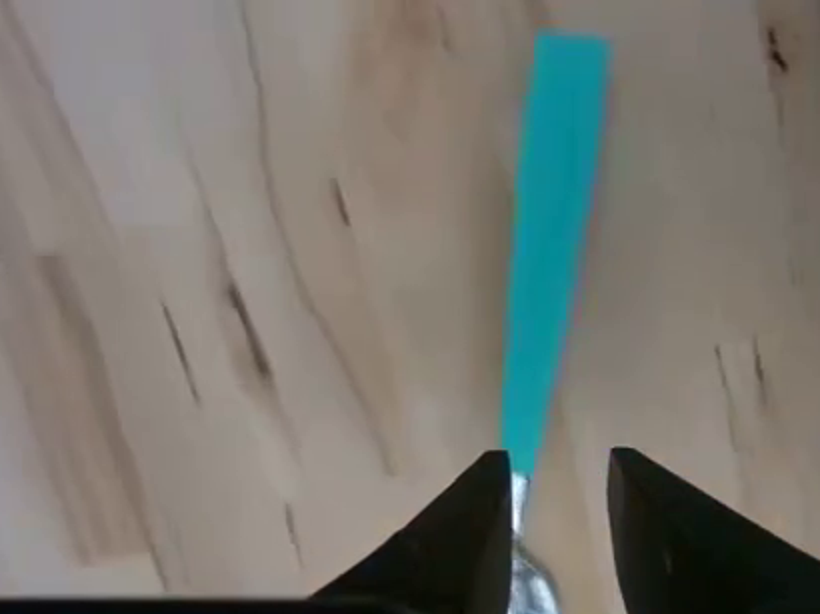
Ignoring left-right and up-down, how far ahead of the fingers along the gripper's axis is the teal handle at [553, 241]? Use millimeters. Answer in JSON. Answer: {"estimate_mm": 73}
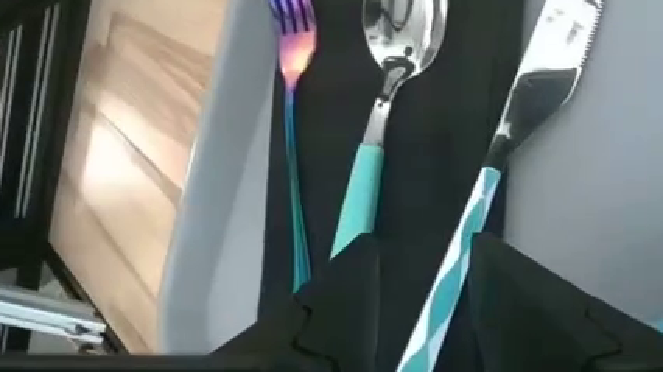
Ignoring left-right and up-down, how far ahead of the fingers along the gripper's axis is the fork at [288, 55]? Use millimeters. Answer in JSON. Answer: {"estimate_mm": 137}
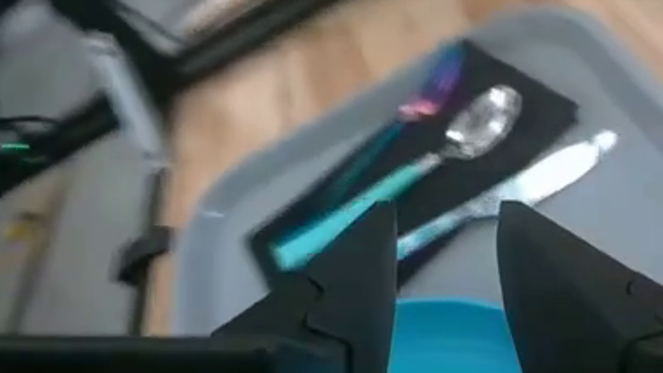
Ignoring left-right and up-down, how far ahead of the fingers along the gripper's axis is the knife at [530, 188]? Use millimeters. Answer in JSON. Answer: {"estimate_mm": 213}
